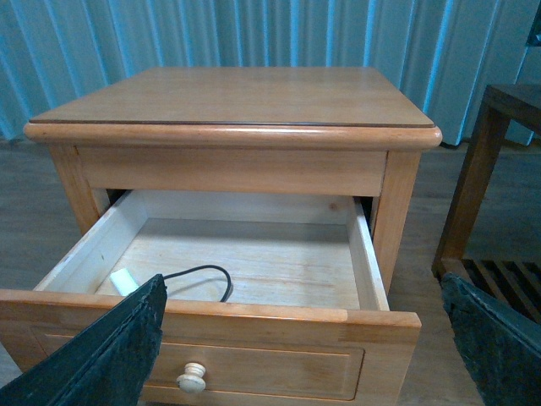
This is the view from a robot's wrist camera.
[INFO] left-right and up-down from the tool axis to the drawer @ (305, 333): right: 1.9 cm / down: 15.1 cm
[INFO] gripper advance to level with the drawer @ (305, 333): 10.6 cm
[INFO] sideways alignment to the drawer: right: 1.9 cm
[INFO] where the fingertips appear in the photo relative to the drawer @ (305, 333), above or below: above
